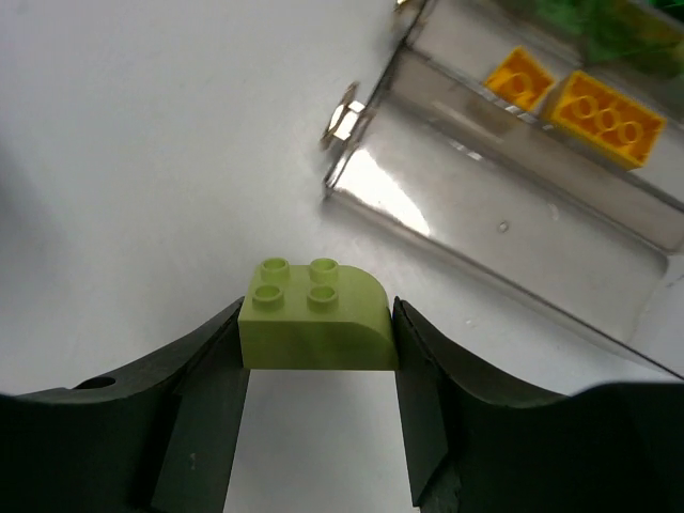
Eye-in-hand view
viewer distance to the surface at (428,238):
267 millimeters.
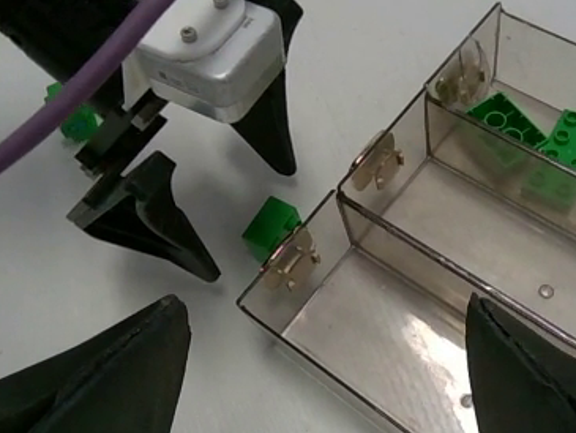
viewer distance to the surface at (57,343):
397 millimeters.
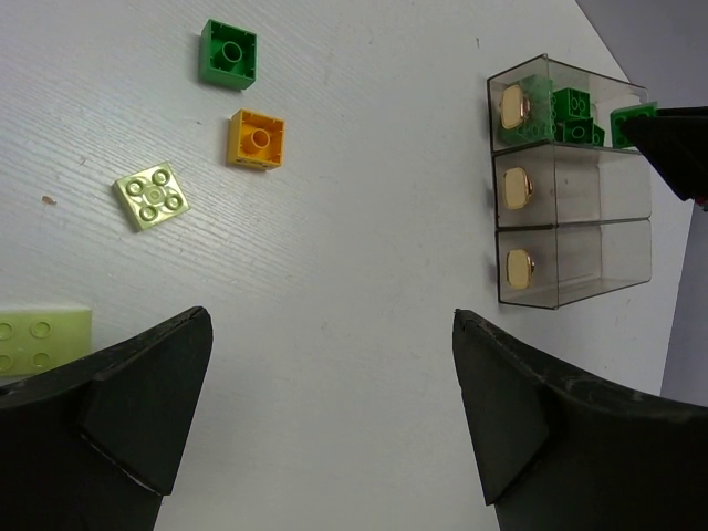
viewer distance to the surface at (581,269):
556 millimeters.
